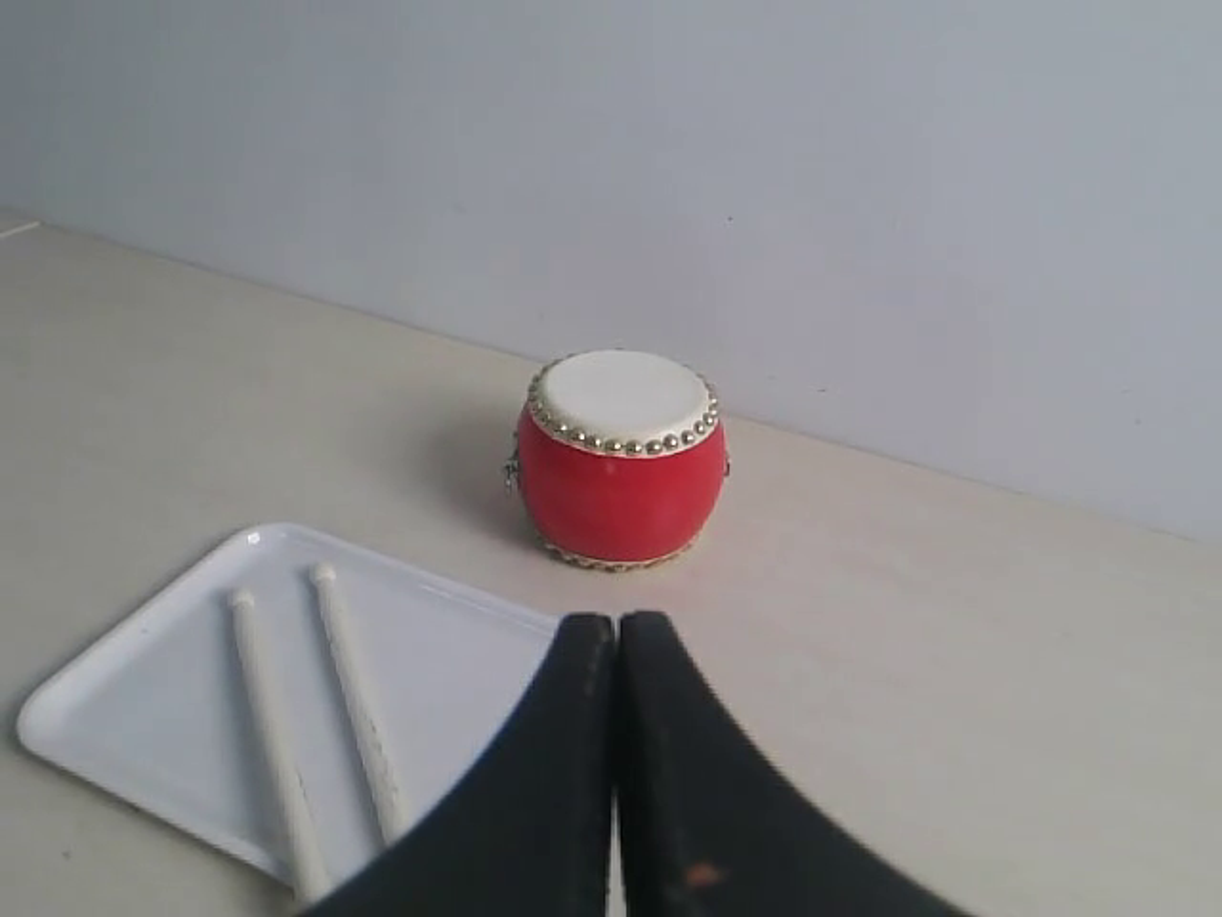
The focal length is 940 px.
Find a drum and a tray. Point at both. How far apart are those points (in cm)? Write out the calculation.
Drum: at (623, 461), depth: about 53.5 cm
Tray: at (134, 698), depth: about 48.7 cm
Difference across the image: about 27.8 cm
Depth difference = 53.5 - 48.7 = 4.8 cm
Distance = sqrt(difference across the image^2 + depth difference^2) = sqrt(27.8^2 + 4.8^2) = 28.2 cm
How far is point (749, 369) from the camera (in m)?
0.727
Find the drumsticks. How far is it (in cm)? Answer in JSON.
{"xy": [356, 702], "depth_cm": 48.9}
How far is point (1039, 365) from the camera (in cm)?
63.3
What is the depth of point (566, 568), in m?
0.586
